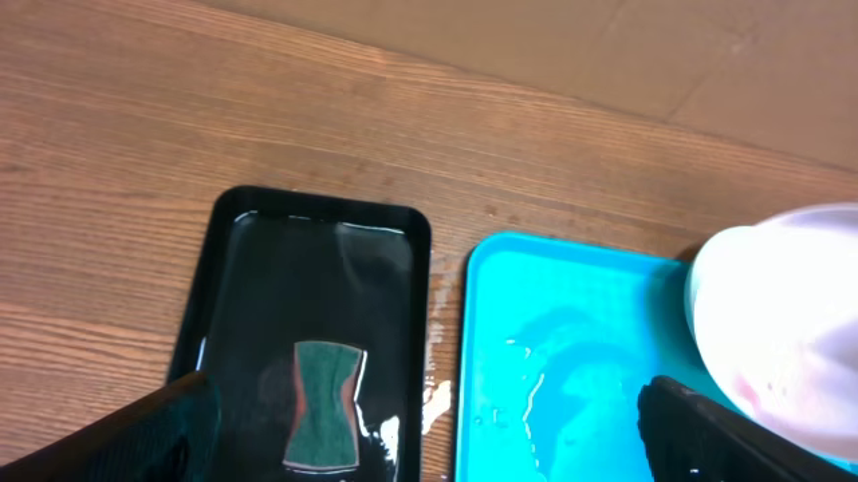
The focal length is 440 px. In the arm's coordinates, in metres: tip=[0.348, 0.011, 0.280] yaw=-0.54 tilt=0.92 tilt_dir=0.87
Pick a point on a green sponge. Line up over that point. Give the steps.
Green sponge: at (322, 425)
Spot straight below the gripper: (354, 433)
Error right in the picture: about -0.026 m
Error up in the picture: about 0.006 m
Picture right, in the arm's axes = (cos(yaw), sin(yaw)) = (cos(-0.54), sin(-0.54)) = (0.858, -0.514)
Picture up, in the arm's axes = (-sin(yaw), cos(yaw)) = (0.514, 0.858)
Move = error right * picture right + error up * picture up = -0.026 * (0.858, -0.514) + 0.006 * (0.514, 0.858) = (-0.019, 0.019) m
Goal = tip + move = (0.348, 0.011) + (-0.019, 0.019) = (0.329, 0.030) m
Length of the move = sqrt((-0.019)^2 + 0.019^2) = 0.027 m
Lined up to begin with (within 0.02 m)? 0.027 >= 0.02, so no
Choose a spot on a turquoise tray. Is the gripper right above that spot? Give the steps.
Turquoise tray: at (563, 400)
Spot straight below the gripper: (354, 433)
Error right in the picture: about 0.186 m
Error up in the picture: about 0.030 m
Picture right, in the arm's axes = (cos(yaw), sin(yaw)) = (cos(-0.54), sin(-0.54)) = (0.858, -0.514)
Picture up, in the arm's axes = (-sin(yaw), cos(yaw)) = (0.514, 0.858)
Move = error right * picture right + error up * picture up = 0.186 * (0.858, -0.514) + 0.030 * (0.514, 0.858) = (0.175, -0.070) m
Goal = tip + move = (0.348, 0.011) + (0.175, -0.070) = (0.523, -0.059) m
Length of the move = sqrt(0.175^2 + (-0.070)^2) = 0.188 m
Lined up (within 0.02 m)? 0.188 >= 0.02, so no
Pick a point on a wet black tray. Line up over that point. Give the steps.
Wet black tray: at (220, 255)
Spot straight below the gripper: (354, 433)
Error right in the picture: about -0.128 m
Error up in the picture: about 0.141 m
Picture right, in the arm's axes = (cos(yaw), sin(yaw)) = (cos(-0.54), sin(-0.54)) = (0.858, -0.514)
Picture up, in the arm's axes = (-sin(yaw), cos(yaw)) = (0.514, 0.858)
Move = error right * picture right + error up * picture up = -0.128 * (0.858, -0.514) + 0.141 * (0.514, 0.858) = (-0.037, 0.187) m
Goal = tip + move = (0.348, 0.011) + (-0.037, 0.187) = (0.311, 0.198) m
Length of the move = sqrt((-0.037)^2 + 0.187^2) = 0.191 m
Lined up to begin with (within 0.02 m)? 0.191 >= 0.02, so no
